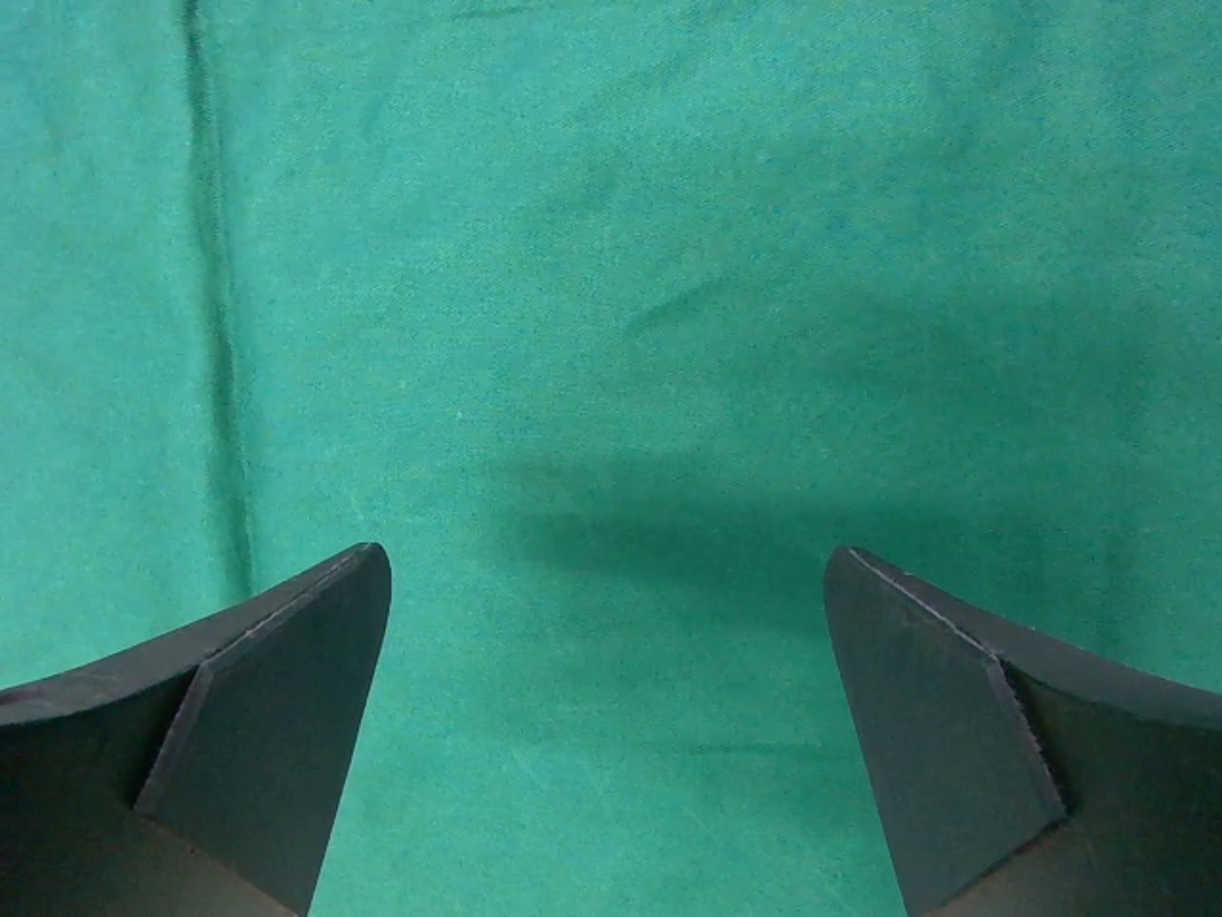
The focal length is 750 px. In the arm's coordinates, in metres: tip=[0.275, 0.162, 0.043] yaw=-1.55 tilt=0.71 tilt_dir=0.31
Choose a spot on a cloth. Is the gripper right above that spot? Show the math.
Cloth: at (613, 310)
Going straight down, the gripper lands at: (633, 500)
Offset right in the picture ≈ -0.006 m
Offset up in the picture ≈ 0.047 m
Picture right, in the arm's axes = (cos(yaw), sin(yaw)) = (cos(-1.55), sin(-1.55)) = (0.021, -1.000)
Picture up, in the arm's axes = (-sin(yaw), cos(yaw)) = (1.000, 0.021)
Move = offset right · picture right + offset up · picture up = -0.006 · (0.021, -1.000) + 0.047 · (1.000, 0.021) = (0.047, 0.007) m
New position = tip + move = (0.275, 0.162) + (0.047, 0.007) = (0.322, 0.169) m
Distance to move = √(0.047² + 0.007²) = 0.048 m
Lined up (within 0.02 m)? 0.048 ≥ 0.02, so no
